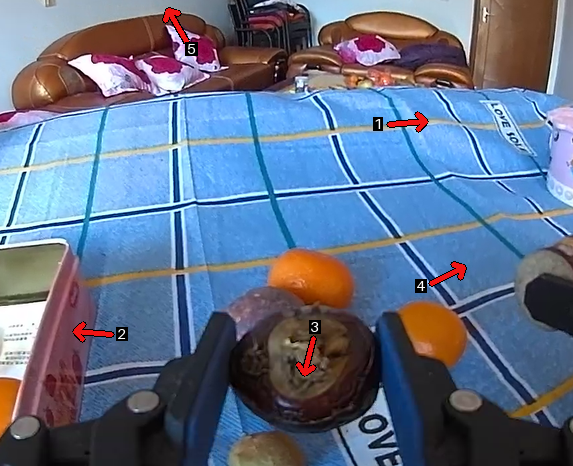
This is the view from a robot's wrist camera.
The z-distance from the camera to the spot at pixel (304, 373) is 9.8 cm.
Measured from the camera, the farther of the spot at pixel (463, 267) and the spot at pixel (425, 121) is the spot at pixel (425, 121).
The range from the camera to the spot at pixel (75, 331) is 18.8 cm.
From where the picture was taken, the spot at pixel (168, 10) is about 309.6 cm away.
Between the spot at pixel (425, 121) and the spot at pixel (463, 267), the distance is 21.3 cm.
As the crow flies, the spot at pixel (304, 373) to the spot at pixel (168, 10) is 373.5 cm.
